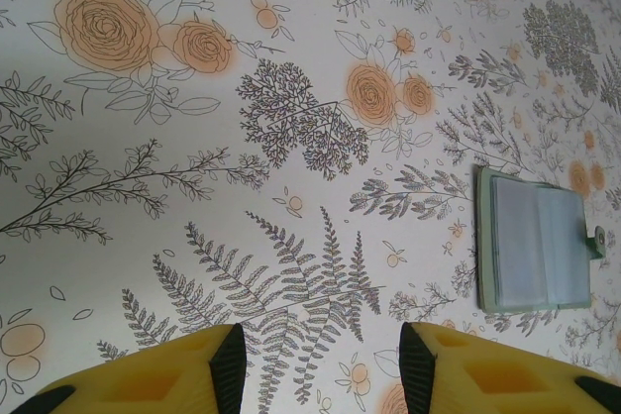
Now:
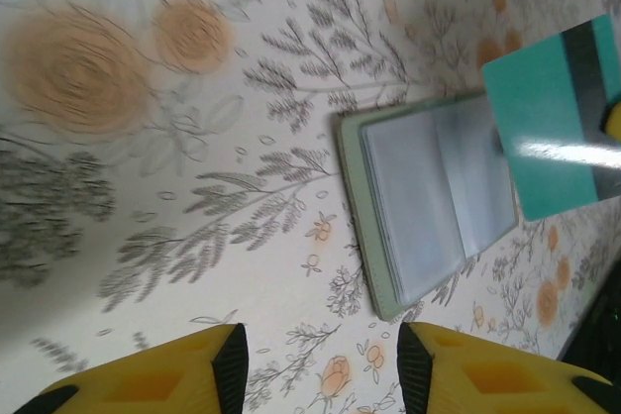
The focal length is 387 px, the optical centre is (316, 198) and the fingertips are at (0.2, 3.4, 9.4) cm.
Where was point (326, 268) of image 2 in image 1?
[455, 255]
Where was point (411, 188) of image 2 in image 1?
[517, 230]
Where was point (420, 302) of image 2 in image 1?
[508, 320]
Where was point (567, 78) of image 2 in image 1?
out of view
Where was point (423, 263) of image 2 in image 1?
[518, 285]
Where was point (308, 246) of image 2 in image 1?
[448, 235]
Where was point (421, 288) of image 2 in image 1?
[514, 302]
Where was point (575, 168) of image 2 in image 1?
out of view
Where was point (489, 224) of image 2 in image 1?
[567, 289]
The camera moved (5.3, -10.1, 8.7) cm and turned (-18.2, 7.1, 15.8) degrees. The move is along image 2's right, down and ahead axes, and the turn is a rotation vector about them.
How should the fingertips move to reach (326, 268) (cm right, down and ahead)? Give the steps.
In image 1: (455, 255)
Lens distortion: small
Corrected for the turn = (455, 255) rotated by (18.2, -7.1, -15.8) degrees = (398, 100)
Shift in y = 100 - 268 = -168 px
Pixels from centre = 100 - 198 = -98 px
Depth = (focal length · move down - pixels from centre · move ahead) / shift = (387 · (-10.1) - (-98) · 8.7) / (-168) = (-3908.7 - (-852.6)) / (-168) = -3056.1 / (-168) = 18.2 cm
Right of the camera = (x - centre x) · depth / focal length = (326 - 316) · 18.2 / 387 = 0.5 cm
Down from the camera = (y - centre y) · depth / focal length = (268 - 198) · 18.2 / 387 = 3.3 cm
Offset = (right, down, depth) - fingertips = (0.5, 3.3, 18.2) - (0.2, 3.4, 9.4) = (0.3, -0.1, 8.8) cm
Would the fingertips close on that exact spot? no
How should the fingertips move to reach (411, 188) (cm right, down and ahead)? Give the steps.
In image 1: (517, 230)
Lens distortion: small
Corrected for the turn = (517, 230) rotated by (18.2, -7.1, -15.8) degrees = (451, 58)
Shift in y = 58 - 188 = -130 px
Pixels from centre = 58 - 198 = -140 px
Depth = (focal length · move down - pixels from centre · move ahead) / shift = (387 · (-10.1) - (-140) · 8.7) / (-130) = (-3908.7 - (-1218)) / (-130) = -2690.7 / (-130) = 20.7 cm
Right of the camera = (x - centre x) · depth / focal length = (411 - 316) · 20.7 / 387 = 5.1 cm
Down from the camera = (y - centre y) · depth / focal length = (188 - 198) · 20.7 / 387 = -0.5 cm
Offset = (right, down, depth) - fingertips = (5.1, -0.5, 20.7) - (0.2, 3.4, 9.4) = (4.9, -3.9, 11.3) cm
Would the fingertips close on that exact spot? no
